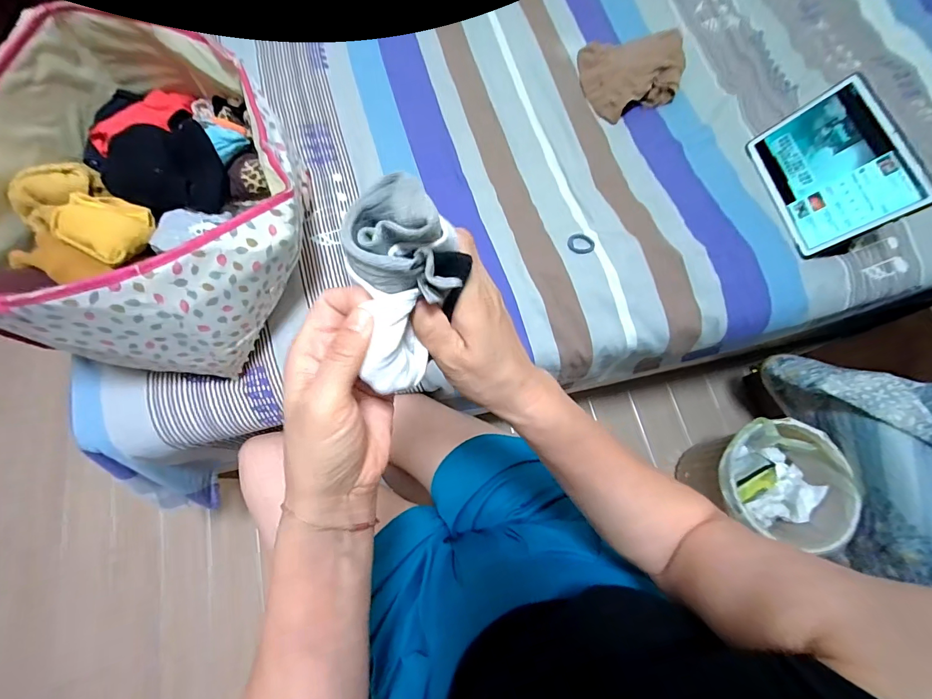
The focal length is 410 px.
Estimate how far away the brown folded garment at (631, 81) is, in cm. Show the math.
Edges: (579, 83), (685, 65)
Physical size ~ 19.6 cm
Size in pixels = sqrt((685 - 579)**2 + (83 - 65)**2) = 108 px
Distance = focal length * physical size / size in pixels = 410 * 19.6 / 108 = 74.4 cm
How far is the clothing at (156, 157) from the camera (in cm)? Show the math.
Edges: (100, 170), (226, 170)
Physical size ~ 15.6 cm
Size in pixels = 226 - 100 = 126 px
Distance = focal length * physical size / size in pixels = 410 * 15.6 / 126 = 50.8 cm
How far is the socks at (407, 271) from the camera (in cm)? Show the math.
Edges: (383, 176), (412, 391)
Physical size ~ 12.3 cm
Size in pixels = sqrt((412 - 383)**2 + (391 - 176)**2) = 217 px
Distance = focal length * physical size / size in pixels = 410 * 12.3 / 217 = 23.2 cm
